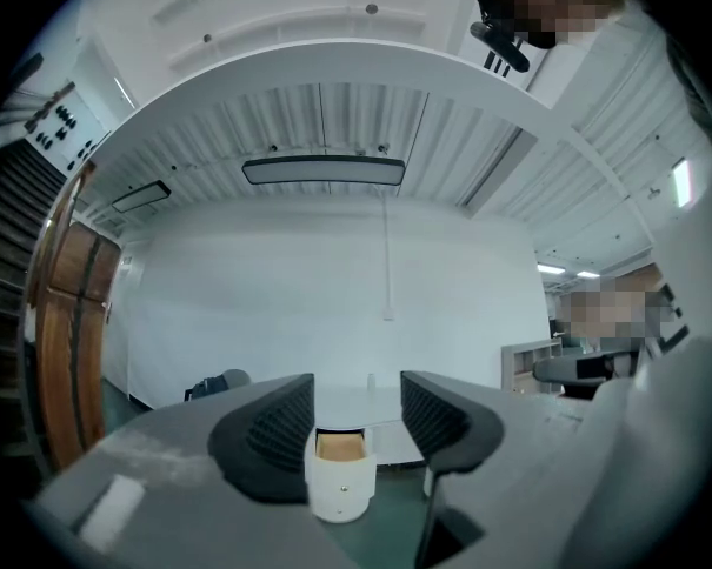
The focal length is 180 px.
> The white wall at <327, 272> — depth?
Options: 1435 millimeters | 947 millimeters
1435 millimeters
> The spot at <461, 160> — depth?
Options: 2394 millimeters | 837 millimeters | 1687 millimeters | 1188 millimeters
1188 millimeters
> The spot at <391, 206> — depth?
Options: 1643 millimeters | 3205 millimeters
1643 millimeters
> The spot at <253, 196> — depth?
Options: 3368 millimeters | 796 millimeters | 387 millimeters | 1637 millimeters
1637 millimeters
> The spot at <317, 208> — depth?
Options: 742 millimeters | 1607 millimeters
1607 millimeters
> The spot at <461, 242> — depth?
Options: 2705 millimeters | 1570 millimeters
1570 millimeters
